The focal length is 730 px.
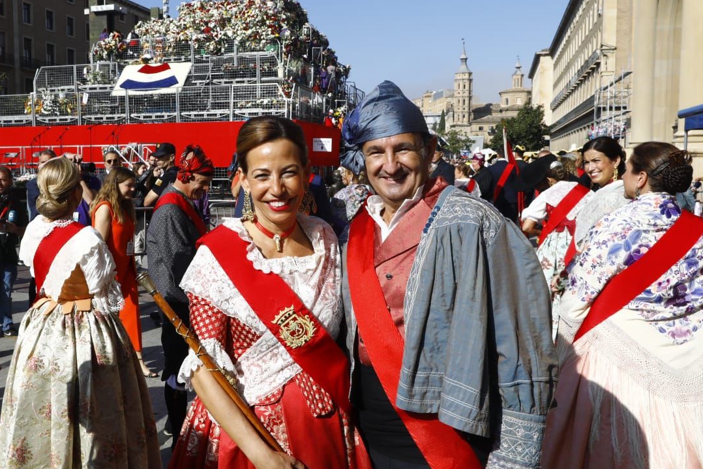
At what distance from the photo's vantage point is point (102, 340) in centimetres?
343

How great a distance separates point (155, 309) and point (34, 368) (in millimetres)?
4923

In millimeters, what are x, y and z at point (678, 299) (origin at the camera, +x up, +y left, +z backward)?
(-255, -1278, -3101)

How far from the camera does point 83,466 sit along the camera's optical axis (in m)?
3.31

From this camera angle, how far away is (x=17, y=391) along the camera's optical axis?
3281 millimetres

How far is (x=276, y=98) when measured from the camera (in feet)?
62.4

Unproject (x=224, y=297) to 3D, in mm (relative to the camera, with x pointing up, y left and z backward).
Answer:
(-193, 392, -2200)

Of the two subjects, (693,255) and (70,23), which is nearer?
(693,255)

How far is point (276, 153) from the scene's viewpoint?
88.6 inches

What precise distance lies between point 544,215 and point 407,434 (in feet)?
14.7

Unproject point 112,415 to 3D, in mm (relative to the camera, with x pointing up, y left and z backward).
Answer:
(-868, 1148, -3400)

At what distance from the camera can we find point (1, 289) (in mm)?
7538

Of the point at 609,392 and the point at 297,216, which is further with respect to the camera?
the point at 609,392

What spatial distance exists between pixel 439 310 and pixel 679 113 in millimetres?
11116

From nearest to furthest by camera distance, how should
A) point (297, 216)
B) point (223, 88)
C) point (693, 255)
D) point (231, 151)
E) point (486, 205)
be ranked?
point (486, 205), point (297, 216), point (693, 255), point (231, 151), point (223, 88)

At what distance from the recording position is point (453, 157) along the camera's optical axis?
23583 mm

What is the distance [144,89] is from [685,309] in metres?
18.6

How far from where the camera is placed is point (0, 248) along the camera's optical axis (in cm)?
734

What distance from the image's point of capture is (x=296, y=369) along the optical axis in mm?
2228

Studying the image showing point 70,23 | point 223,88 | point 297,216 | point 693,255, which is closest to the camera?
point 297,216

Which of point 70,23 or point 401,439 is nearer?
point 401,439

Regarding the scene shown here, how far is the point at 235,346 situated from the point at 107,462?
1.52 m

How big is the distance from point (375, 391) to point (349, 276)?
13.9 inches
